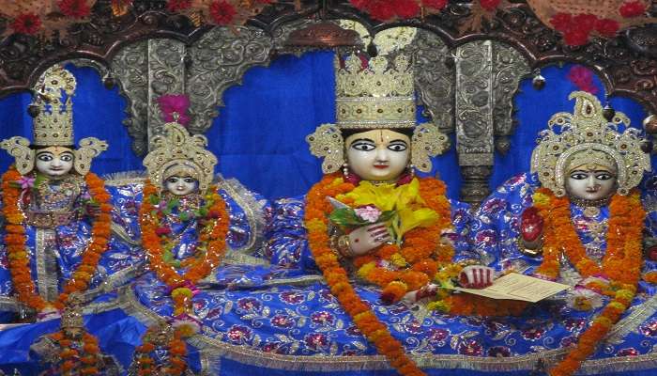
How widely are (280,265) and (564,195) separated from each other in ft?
5.34

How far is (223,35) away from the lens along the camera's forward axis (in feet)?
34.5

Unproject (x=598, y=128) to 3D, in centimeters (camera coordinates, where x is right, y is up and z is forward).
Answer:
(148, 33, 953)

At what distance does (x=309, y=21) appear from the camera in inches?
403

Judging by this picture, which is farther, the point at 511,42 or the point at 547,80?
the point at 547,80

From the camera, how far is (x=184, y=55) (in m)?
10.5

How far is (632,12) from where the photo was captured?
862cm

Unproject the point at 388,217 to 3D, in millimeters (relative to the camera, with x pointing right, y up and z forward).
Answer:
(322, -160, 9414)

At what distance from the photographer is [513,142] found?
1059 centimetres

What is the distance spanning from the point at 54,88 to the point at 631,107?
11.1 ft

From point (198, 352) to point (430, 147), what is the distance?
179 cm

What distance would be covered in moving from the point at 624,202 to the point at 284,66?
234cm

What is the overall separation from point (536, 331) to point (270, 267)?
5.24ft

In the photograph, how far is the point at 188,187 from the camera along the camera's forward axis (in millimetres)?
9883

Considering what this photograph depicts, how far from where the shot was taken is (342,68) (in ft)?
31.7

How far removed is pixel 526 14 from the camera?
8922mm

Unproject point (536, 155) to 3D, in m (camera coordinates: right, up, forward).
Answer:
(1.15, 0.18, 9.59)

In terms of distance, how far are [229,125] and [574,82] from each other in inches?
84.3

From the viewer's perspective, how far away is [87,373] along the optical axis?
8.86 meters
